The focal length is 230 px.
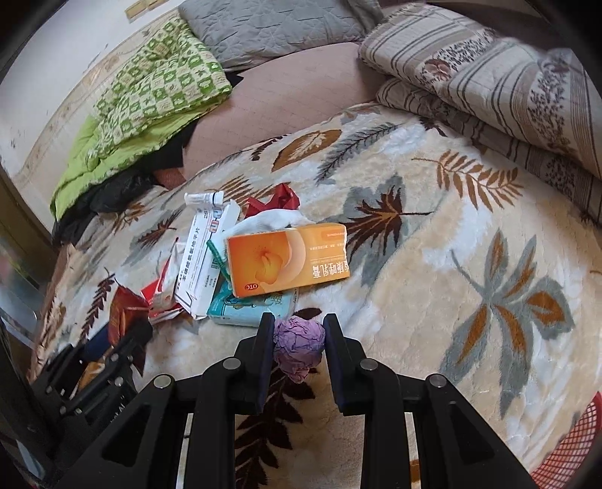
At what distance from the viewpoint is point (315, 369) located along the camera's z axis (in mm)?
152

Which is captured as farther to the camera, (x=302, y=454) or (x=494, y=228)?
(x=494, y=228)

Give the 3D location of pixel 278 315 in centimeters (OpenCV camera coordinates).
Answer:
(-1.4, 4.3, 17.4)

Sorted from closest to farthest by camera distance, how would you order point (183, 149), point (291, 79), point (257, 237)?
point (257, 237), point (291, 79), point (183, 149)

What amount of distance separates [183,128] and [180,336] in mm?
507

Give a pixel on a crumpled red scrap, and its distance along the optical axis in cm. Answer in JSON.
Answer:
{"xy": [276, 199], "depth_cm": 24.6}

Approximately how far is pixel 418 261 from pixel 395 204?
8.8cm

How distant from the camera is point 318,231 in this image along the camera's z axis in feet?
0.615

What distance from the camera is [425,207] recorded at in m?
0.221

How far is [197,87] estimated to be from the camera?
1.284ft

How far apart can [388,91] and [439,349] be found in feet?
1.836

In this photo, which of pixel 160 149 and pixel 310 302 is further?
pixel 160 149

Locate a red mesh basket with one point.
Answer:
[572, 447]

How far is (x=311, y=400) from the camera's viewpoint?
0.456 feet

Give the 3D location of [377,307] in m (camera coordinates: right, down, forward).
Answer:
(0.063, 0.037, 0.170)

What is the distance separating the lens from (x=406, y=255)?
0.622 ft

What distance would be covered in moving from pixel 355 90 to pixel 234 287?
0.580m

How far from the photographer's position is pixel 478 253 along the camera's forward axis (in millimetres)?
165

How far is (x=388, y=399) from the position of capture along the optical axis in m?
0.057
